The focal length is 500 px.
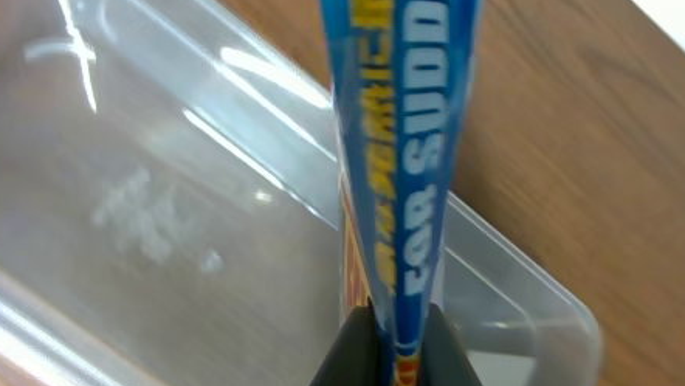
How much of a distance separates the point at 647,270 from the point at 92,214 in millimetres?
373

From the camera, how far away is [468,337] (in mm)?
299

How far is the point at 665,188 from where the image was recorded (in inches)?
15.54

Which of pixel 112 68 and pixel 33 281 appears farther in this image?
pixel 112 68

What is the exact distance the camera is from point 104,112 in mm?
273

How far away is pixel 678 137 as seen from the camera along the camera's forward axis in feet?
1.367

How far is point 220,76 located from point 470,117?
6.67 inches

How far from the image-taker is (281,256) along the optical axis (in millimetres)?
282

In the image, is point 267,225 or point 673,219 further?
point 673,219

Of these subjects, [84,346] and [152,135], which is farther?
[152,135]

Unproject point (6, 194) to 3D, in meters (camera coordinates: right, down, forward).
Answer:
(-0.155, 0.000, 0.251)

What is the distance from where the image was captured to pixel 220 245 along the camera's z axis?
0.274 m

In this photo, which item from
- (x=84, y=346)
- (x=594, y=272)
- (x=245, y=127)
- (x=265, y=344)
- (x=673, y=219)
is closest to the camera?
(x=84, y=346)

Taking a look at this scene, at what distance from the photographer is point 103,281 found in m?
0.254

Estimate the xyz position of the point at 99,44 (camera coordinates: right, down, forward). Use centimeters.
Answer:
(-13.0, -8.1, 28.1)

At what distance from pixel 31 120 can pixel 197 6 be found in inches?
4.27

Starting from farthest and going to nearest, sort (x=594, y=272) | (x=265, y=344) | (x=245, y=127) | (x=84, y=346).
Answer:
(x=594, y=272) > (x=245, y=127) > (x=265, y=344) > (x=84, y=346)

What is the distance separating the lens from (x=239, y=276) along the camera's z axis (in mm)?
273

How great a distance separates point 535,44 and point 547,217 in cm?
14.4

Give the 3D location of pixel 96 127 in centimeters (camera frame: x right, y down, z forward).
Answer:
(-12.5, -3.4, 27.0)

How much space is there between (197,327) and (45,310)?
6.6cm

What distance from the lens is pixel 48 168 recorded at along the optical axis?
25.9 centimetres

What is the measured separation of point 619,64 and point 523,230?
7.82 inches
